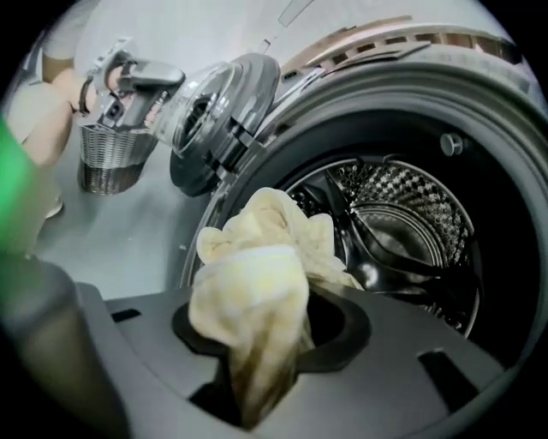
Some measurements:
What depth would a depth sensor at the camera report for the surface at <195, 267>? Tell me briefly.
Close to 234 mm.
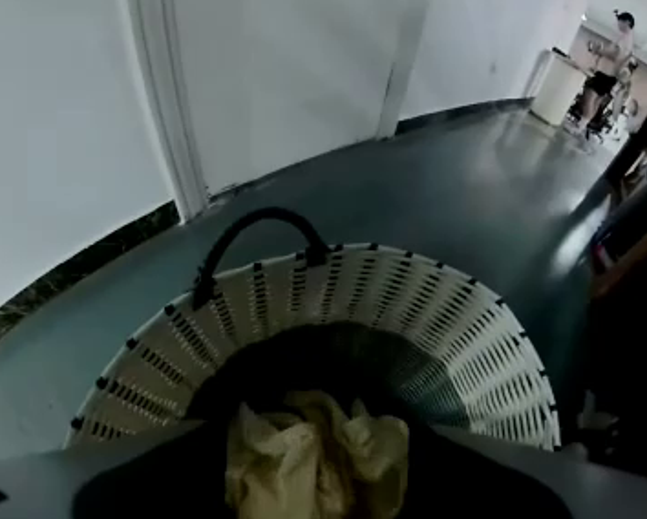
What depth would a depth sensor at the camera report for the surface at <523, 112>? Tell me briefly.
Close to 2465 mm.
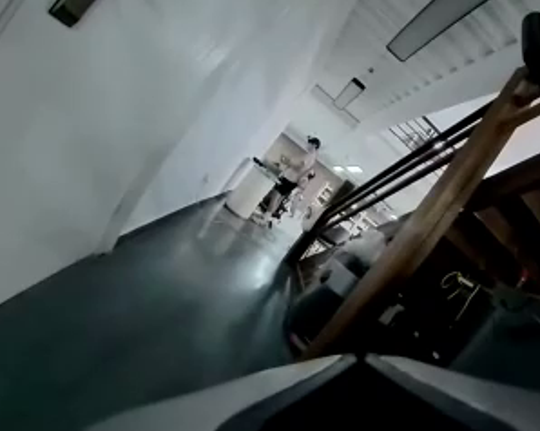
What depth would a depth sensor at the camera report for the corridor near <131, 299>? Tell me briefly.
Close to 1222 mm.
